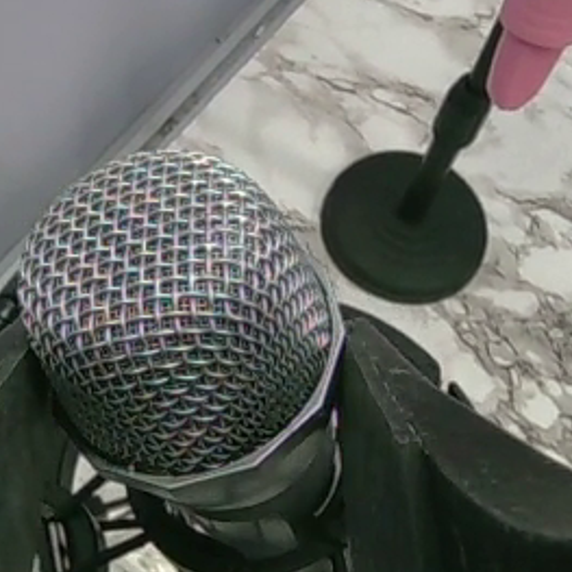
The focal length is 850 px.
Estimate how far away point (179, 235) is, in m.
0.124
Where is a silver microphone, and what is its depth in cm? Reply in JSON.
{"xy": [179, 312], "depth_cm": 12.1}
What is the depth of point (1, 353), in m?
0.123
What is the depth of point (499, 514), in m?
0.065
